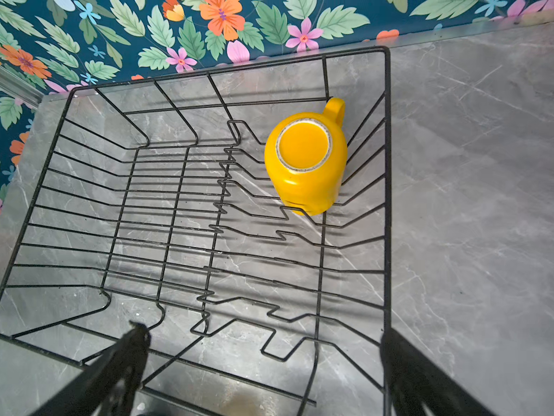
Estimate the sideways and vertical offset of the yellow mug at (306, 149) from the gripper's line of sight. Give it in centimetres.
Right: 4.5 centimetres; up: 3.2 centimetres.
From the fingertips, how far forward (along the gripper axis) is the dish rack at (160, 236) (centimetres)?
26.6 centimetres.
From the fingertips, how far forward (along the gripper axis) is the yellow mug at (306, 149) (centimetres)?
15.4 centimetres.
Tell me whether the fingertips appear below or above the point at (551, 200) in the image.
Below.
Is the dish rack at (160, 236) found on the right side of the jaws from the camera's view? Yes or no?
No.
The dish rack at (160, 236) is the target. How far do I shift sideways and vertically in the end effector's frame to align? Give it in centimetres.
Left: 15.9 centimetres; down: 13.1 centimetres.
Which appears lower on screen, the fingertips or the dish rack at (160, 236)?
The fingertips.
